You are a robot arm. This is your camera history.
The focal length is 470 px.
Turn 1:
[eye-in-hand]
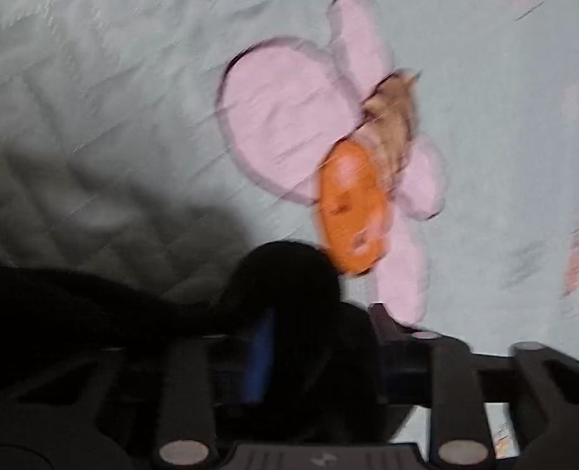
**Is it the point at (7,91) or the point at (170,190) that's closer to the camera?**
The point at (7,91)

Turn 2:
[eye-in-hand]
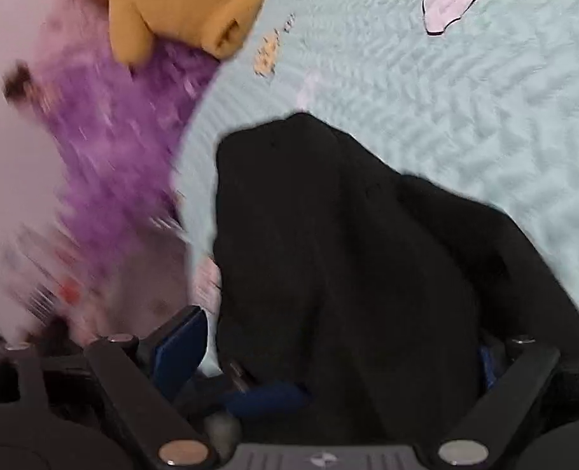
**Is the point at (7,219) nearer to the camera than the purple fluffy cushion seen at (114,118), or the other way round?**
The purple fluffy cushion seen at (114,118)

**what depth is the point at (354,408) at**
~18.1 cm

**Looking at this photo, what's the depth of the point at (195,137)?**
~92.5 cm

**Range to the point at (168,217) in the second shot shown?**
~105.6 cm

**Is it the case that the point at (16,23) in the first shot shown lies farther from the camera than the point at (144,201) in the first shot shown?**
No

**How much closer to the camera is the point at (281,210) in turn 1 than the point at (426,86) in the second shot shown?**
6.0 cm

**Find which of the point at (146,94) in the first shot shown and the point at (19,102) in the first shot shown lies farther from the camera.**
The point at (146,94) in the first shot shown

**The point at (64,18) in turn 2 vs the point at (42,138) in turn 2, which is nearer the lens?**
The point at (64,18) in turn 2

